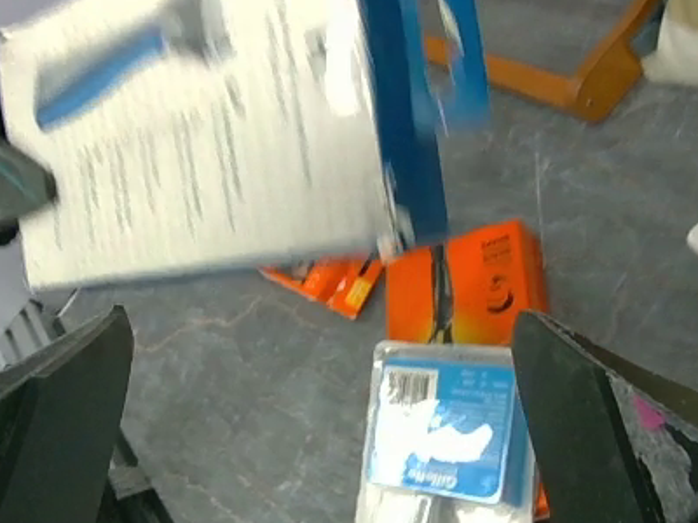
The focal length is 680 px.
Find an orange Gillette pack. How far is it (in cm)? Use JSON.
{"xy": [459, 292], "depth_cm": 43.6}
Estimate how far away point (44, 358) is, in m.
0.114
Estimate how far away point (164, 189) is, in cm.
23.8
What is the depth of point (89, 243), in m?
0.266
